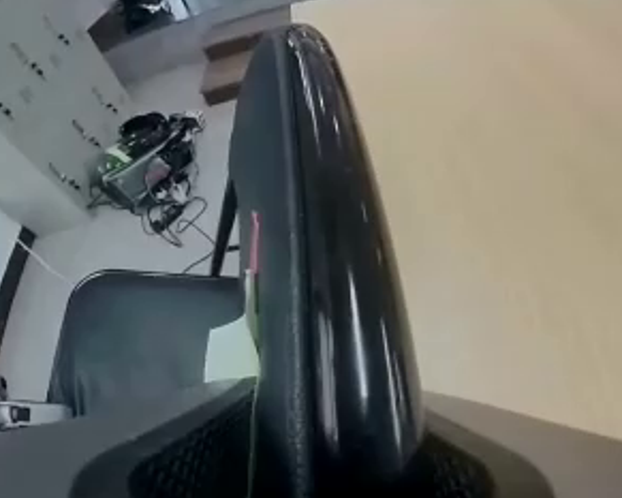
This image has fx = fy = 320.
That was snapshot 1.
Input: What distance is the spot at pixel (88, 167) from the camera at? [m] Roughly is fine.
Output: The image puts the spot at pixel (88, 167) at a depth of 1.3 metres.
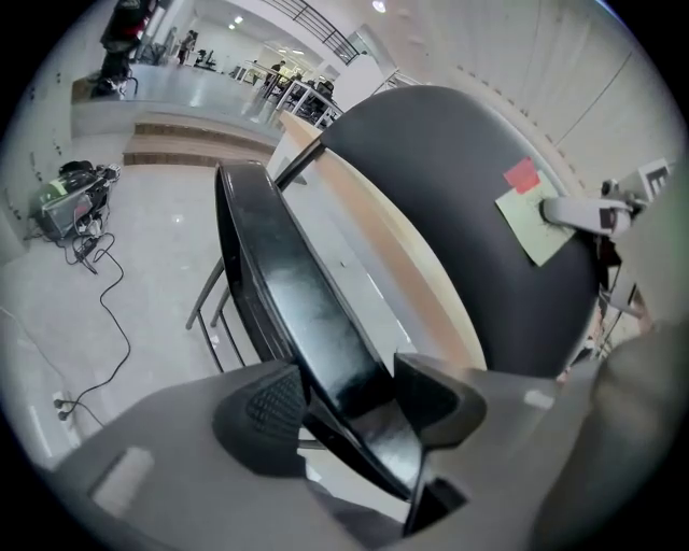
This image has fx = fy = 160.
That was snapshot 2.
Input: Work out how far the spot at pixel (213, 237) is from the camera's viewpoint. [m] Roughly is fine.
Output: The spot at pixel (213, 237) has a depth from the camera of 0.7 metres.
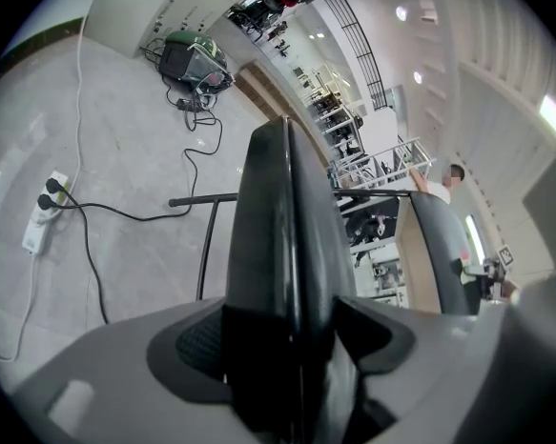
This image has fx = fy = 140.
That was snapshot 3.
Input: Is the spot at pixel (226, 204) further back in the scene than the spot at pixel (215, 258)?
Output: yes
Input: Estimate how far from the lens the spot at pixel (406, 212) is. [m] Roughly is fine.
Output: From the lens, the spot at pixel (406, 212) is about 0.7 metres away.
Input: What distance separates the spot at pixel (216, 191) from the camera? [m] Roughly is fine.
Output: The distance from the camera to the spot at pixel (216, 191) is 0.6 metres.
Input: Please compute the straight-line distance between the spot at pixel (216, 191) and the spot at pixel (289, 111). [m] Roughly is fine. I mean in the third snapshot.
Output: The distance from the spot at pixel (216, 191) to the spot at pixel (289, 111) is 1.5 metres.
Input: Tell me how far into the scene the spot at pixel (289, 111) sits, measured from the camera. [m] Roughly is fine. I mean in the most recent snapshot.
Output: The spot at pixel (289, 111) sits 1.4 metres from the camera.
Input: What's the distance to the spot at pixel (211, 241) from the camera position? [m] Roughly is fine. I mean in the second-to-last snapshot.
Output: The spot at pixel (211, 241) is at a depth of 0.7 metres.
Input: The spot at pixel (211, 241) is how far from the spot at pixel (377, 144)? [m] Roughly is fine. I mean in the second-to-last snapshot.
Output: From the spot at pixel (377, 144) to the spot at pixel (211, 241) it is 1.0 metres.
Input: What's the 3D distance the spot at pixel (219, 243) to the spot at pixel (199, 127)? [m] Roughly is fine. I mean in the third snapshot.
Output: The actual distance between the spot at pixel (219, 243) and the spot at pixel (199, 127) is close to 0.6 metres.
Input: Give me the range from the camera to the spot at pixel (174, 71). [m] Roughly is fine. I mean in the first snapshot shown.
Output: Relative to the camera, the spot at pixel (174, 71) sits at a depth of 1.9 metres.
